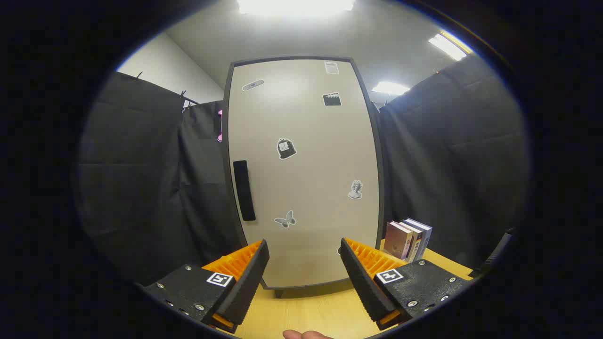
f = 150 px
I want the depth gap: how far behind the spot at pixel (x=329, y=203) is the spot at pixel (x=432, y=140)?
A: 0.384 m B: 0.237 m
A: 0.384 m
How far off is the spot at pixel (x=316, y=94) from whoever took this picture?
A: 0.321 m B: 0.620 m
A: 0.321 m
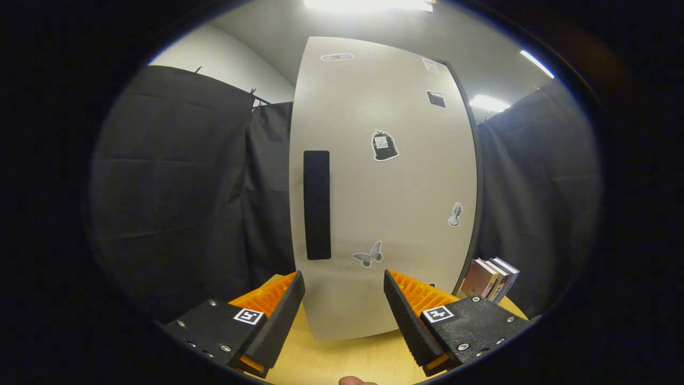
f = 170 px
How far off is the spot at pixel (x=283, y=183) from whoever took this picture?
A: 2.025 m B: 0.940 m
B: 0.940 m
